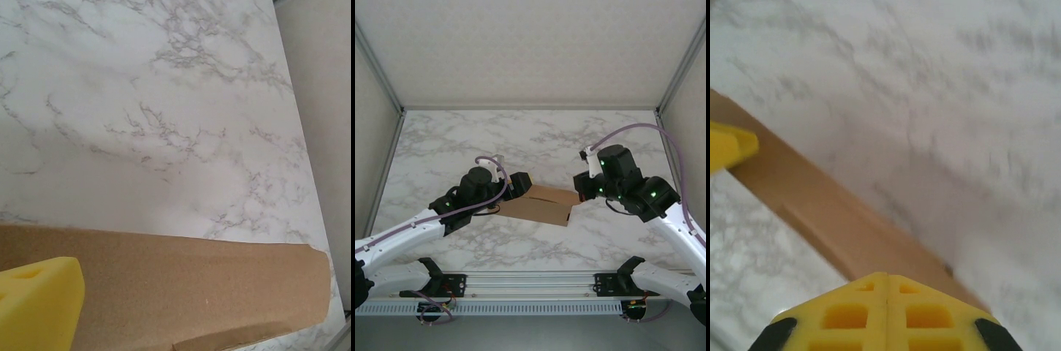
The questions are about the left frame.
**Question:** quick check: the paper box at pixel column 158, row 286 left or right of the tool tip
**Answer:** Left.

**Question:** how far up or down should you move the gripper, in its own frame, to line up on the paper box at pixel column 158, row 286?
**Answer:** 28 mm down.

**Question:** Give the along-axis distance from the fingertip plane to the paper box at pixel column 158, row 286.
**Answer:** Around 21 mm.

